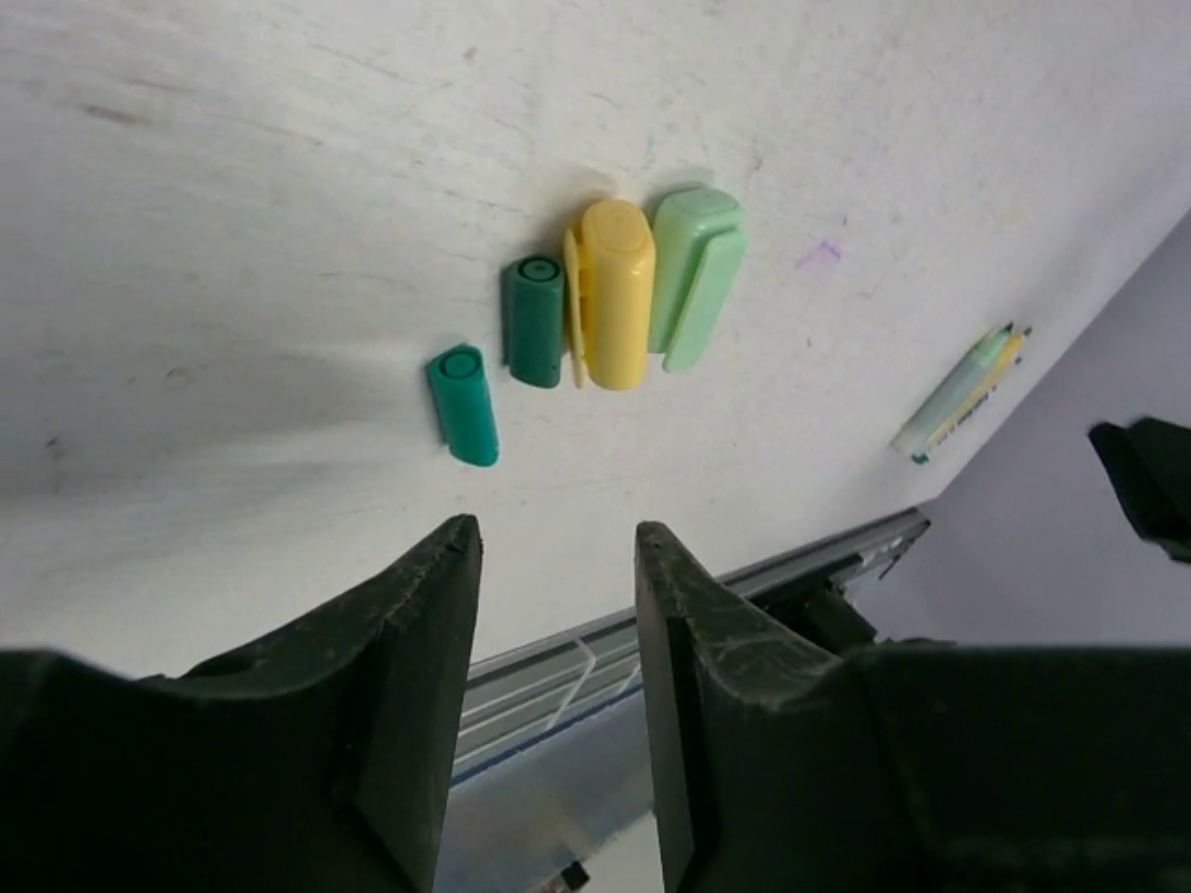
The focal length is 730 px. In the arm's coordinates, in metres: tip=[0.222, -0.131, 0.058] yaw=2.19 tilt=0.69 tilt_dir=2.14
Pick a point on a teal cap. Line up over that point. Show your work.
Teal cap: at (456, 371)
Going straight down, the gripper lands at: (457, 429)
Gap right in the image: about 0.004 m
Gap up in the image: about 0.014 m
Image right, in the arm's axes = (cos(yaw), sin(yaw)) = (cos(2.19), sin(2.19)) = (-0.580, 0.814)
Image up, in the arm's axes = (-sin(yaw), cos(yaw)) = (-0.814, -0.580)
Move = gap right * image right + gap up * image up = 0.004 * (-0.580, 0.814) + 0.014 * (-0.814, -0.580) = (-0.014, -0.005) m
New position = tip + move = (0.222, -0.131) + (-0.014, -0.005) = (0.208, -0.136) m
Distance to move = sqrt((-0.014)^2 + (-0.005)^2) = 0.015 m
Lined up to begin with (within 0.02 m)? 0.015 < 0.02, so yes
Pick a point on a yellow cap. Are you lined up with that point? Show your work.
Yellow cap: at (609, 242)
Going straight down, the gripper lands at: (457, 429)
Gap right in the image: about 0.038 m
Gap up in the image: about 0.037 m
Image right, in the arm's axes = (cos(yaw), sin(yaw)) = (cos(2.19), sin(2.19)) = (-0.580, 0.814)
Image up, in the arm's axes = (-sin(yaw), cos(yaw)) = (-0.814, -0.580)
Move = gap right * image right + gap up * image up = 0.038 * (-0.580, 0.814) + 0.037 * (-0.814, -0.580) = (-0.052, 0.009) m
New position = tip + move = (0.222, -0.131) + (-0.052, 0.009) = (0.170, -0.122) m
Distance to move = sqrt((-0.052)^2 + 0.009^2) = 0.053 m
Lined up (within 0.02 m)? 0.053 >= 0.02, so no
